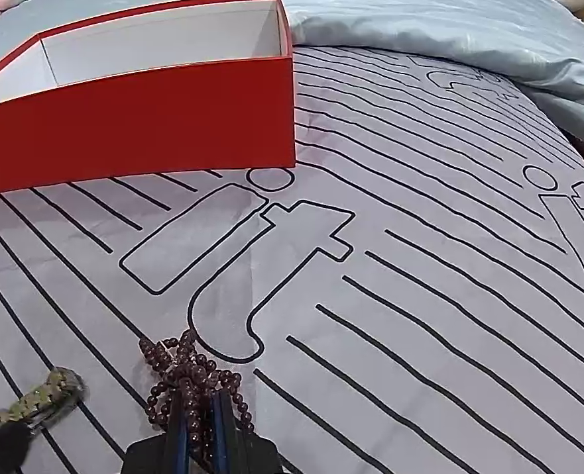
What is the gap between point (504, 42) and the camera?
1.201 feet

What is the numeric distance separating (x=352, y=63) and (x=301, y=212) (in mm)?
206

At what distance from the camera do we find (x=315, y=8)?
0.366 m

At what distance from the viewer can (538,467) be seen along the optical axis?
0.115 m

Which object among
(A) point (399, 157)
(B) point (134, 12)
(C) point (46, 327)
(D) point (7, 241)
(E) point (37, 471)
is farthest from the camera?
(B) point (134, 12)

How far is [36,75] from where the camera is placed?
310mm

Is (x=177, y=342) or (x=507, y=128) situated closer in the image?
(x=177, y=342)

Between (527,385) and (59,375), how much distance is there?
0.184 meters

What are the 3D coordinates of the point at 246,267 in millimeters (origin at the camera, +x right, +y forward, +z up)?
(-19, 177, -13)

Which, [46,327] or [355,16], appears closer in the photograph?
[46,327]

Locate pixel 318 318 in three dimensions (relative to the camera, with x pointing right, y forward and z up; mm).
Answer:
(11, 160, -31)

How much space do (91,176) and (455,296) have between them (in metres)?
0.207

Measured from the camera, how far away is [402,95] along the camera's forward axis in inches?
11.74

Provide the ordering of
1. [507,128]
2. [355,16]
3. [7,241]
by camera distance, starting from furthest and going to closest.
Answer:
[355,16], [507,128], [7,241]

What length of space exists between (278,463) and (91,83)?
0.621ft

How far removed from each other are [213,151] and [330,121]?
8.7 centimetres

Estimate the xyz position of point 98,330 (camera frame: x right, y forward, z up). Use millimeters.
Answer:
(-79, 153, -38)

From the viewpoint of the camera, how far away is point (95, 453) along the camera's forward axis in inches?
4.61

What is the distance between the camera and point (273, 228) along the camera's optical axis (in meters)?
0.194

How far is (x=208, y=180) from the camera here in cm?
22.0

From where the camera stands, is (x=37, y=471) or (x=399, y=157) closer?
(x=37, y=471)

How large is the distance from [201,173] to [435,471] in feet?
0.612

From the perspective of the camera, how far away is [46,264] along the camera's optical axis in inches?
7.00
